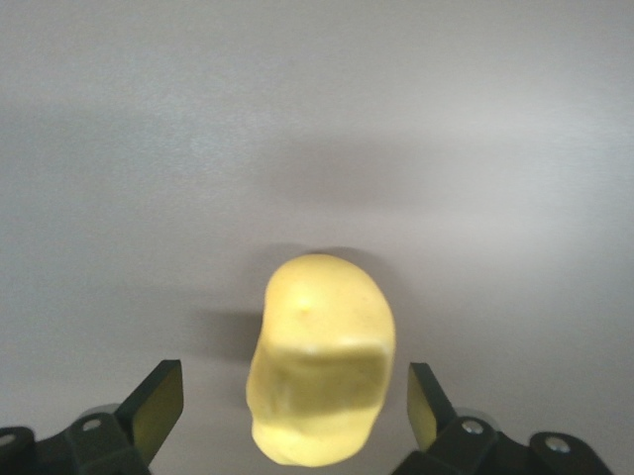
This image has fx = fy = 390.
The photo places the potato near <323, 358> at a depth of 0.14 meters.
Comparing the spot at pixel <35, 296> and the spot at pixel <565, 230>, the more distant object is the spot at pixel <35, 296>.
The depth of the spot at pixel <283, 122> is 0.16 meters.
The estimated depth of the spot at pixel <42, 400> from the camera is 0.20 meters.
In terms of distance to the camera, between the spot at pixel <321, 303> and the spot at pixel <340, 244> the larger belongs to the spot at pixel <340, 244>.
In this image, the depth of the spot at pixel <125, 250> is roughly 0.18 meters.
